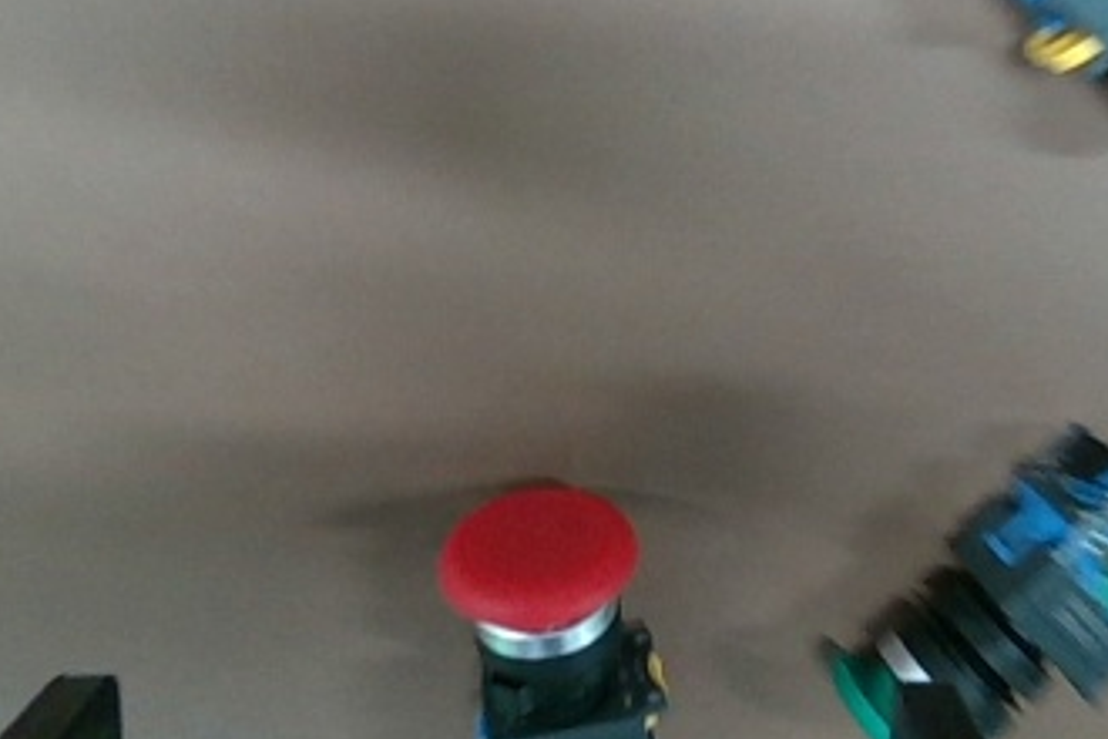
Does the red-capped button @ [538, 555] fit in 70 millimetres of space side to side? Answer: yes
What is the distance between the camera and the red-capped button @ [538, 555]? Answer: around 10.0 inches
